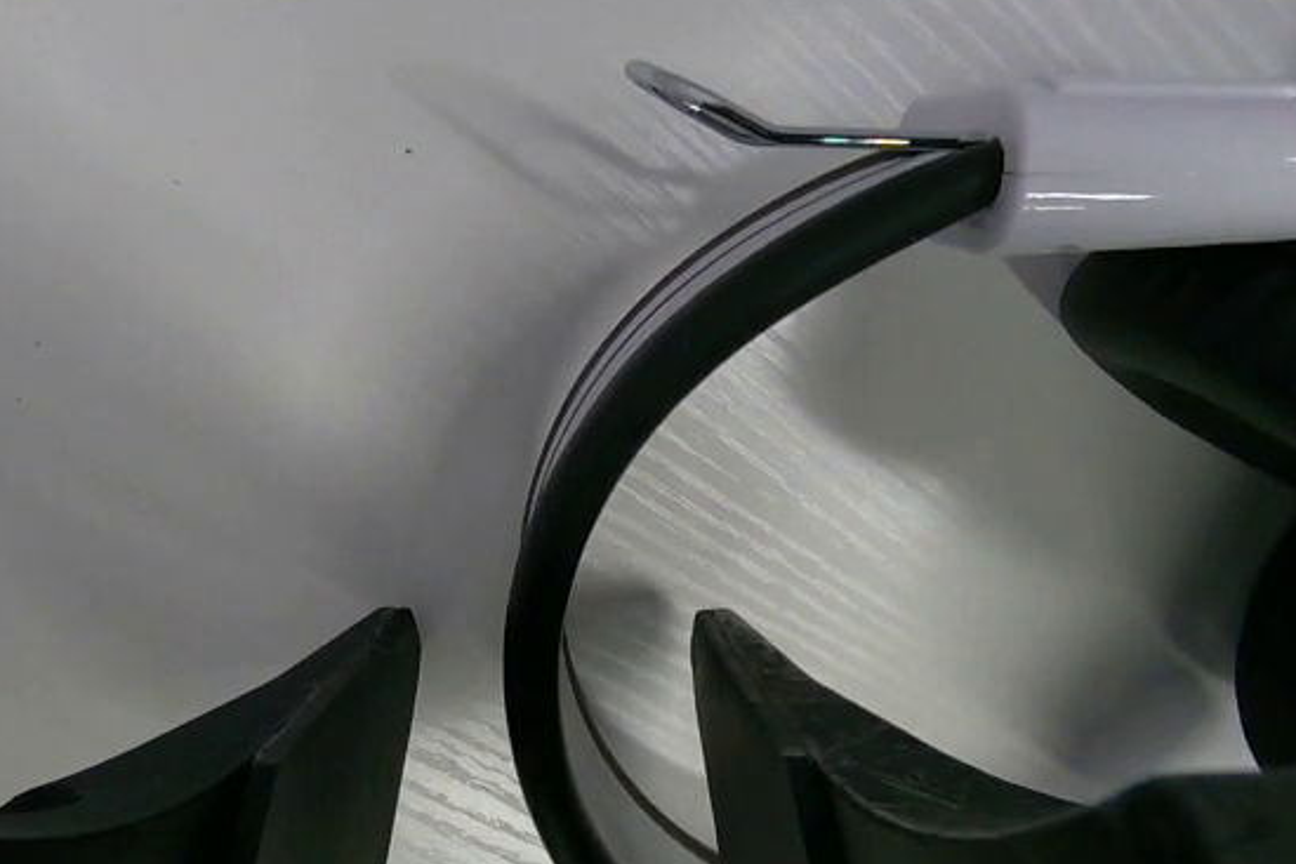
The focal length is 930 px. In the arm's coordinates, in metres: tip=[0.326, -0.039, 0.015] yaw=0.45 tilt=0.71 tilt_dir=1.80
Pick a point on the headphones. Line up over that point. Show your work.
Headphones: pixel (1162, 210)
Spot straight below the gripper: (550, 624)
Offset right in the picture ≈ 0.063 m
Offset up in the picture ≈ 0.059 m
Picture right, in the arm's axes = (cos(yaw), sin(yaw)) = (cos(0.45), sin(0.45)) = (0.900, 0.435)
Picture up, in the arm's axes = (-sin(yaw), cos(yaw)) = (-0.435, 0.900)
Move = offset right · picture right + offset up · picture up = 0.063 · (0.900, 0.435) + 0.059 · (-0.435, 0.900) = (0.031, 0.081) m
Goal = tip + move = (0.326, -0.039) + (0.031, 0.081) = (0.357, 0.042) m
Length of the move = √(0.031² + 0.081²) = 0.087 m
Lined up already (within 0.02 m)? 0.087 ≥ 0.02, so no
